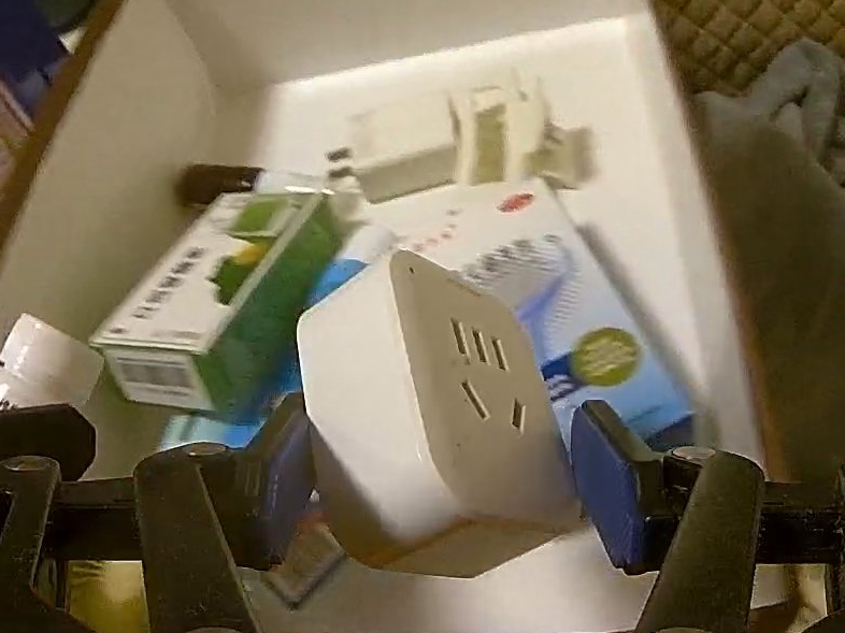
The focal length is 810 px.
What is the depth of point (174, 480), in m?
0.09
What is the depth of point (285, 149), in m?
0.43
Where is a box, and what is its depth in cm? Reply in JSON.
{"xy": [208, 326], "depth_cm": 27.8}
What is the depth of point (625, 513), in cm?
9.9
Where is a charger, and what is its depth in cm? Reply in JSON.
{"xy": [428, 403], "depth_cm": 11.7}
